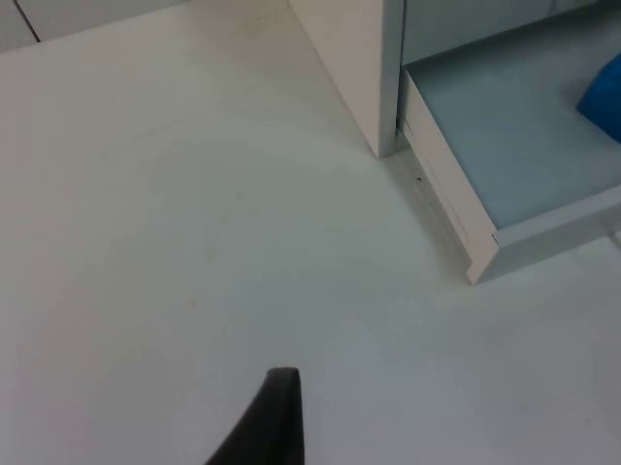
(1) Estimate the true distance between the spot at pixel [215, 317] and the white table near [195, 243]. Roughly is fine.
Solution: 69 mm
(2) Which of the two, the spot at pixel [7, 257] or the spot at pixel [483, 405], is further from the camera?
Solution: The spot at pixel [7, 257]
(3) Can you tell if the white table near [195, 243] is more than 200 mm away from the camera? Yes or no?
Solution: Yes
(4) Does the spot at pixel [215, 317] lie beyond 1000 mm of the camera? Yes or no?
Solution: No
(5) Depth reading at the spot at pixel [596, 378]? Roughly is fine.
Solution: 406 mm
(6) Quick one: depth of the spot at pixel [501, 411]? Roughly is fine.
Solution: 400 mm
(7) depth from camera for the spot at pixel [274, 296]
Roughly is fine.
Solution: 454 mm
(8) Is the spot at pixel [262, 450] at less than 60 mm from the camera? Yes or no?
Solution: No
